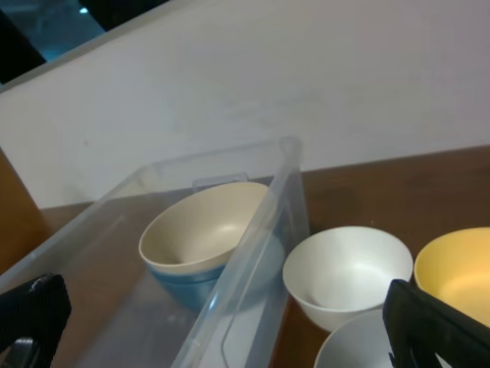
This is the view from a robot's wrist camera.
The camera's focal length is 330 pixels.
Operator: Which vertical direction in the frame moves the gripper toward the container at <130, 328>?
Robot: down
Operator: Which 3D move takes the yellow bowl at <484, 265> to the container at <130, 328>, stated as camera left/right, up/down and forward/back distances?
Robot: left 35.1 centimetres, down 10.4 centimetres, forward 10.7 centimetres
